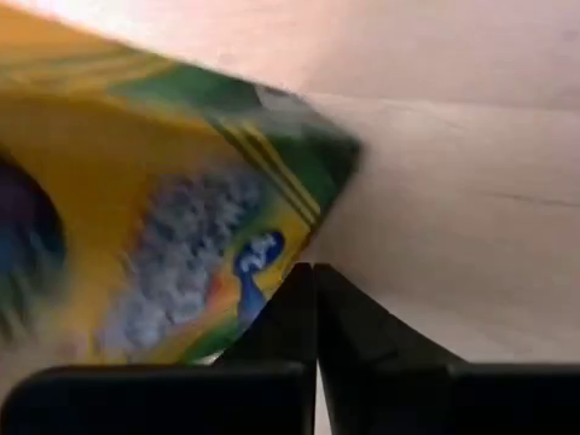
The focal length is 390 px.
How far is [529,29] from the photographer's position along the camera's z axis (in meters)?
0.08

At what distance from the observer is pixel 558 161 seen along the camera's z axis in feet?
0.27

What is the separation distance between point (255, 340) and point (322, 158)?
2.10 inches

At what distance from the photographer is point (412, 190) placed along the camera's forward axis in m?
0.10

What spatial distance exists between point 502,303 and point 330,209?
0.151 feet

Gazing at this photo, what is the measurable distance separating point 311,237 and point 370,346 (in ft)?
0.16

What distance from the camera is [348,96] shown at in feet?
0.33

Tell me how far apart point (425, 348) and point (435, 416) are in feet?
0.07

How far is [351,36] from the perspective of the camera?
0.324 feet

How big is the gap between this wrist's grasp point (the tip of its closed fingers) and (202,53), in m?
0.08

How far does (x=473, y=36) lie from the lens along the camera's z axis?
0.281ft

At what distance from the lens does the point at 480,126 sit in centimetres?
8.7

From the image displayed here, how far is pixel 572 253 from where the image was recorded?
82mm

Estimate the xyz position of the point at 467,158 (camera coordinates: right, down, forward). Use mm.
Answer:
(40, -13, 89)

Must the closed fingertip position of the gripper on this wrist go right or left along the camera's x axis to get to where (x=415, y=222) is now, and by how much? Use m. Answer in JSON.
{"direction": "right", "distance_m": 0.023}

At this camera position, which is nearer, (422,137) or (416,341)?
(416,341)

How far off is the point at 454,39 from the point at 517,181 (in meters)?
0.03

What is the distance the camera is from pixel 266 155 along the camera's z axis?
3.98 inches

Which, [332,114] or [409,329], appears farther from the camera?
[332,114]

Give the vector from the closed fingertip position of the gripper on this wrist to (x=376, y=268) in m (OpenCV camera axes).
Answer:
(0.015, -0.004, -0.006)

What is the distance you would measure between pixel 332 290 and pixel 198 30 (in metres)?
0.09

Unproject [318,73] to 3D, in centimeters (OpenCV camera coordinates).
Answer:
(0.8, -3.9, 10.5)

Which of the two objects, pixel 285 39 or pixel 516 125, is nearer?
pixel 516 125

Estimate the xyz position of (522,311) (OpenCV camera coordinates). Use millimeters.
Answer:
(51, 21, 88)
